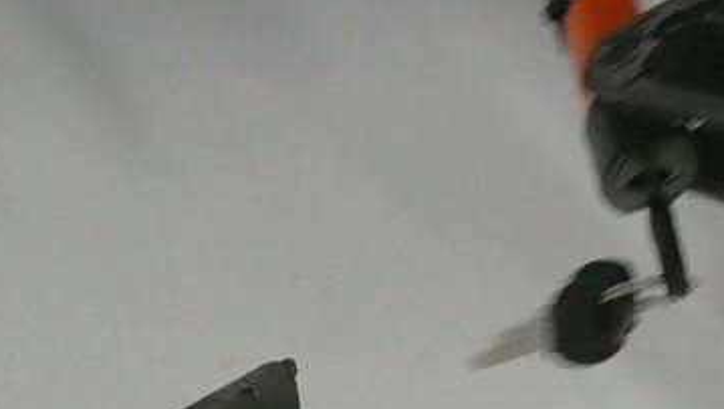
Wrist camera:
Operator: i need the depth for the spot at <454, 15>
In centimetres, please. Digits only.
Robot: 48.7
Operator: Which one's nearer, the spot at <708, 232> or the spot at <396, 353>?
Robot: spot at <396, 353>
Operator: The spot at <85, 405> or the spot at <545, 59>, which one's closer?
Robot: spot at <85, 405>
Operator: So how far away from us is the spot at <424, 65> in this picture, in centimetres? Digits only.
Robot: 46.6
Operator: What's the camera depth reading for the spot at <604, 248>, in centimetres? Digits only.
Robot: 44.4
